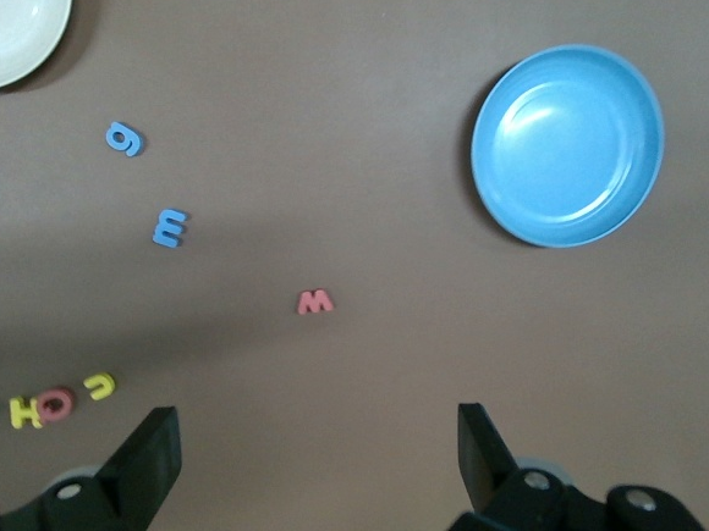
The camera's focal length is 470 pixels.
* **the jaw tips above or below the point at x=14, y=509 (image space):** Above.
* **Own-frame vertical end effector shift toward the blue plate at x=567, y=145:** Up.
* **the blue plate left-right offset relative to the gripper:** 23.8 cm to the right.
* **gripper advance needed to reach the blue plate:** 33.7 cm.
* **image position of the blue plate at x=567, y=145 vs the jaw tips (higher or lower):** Higher.
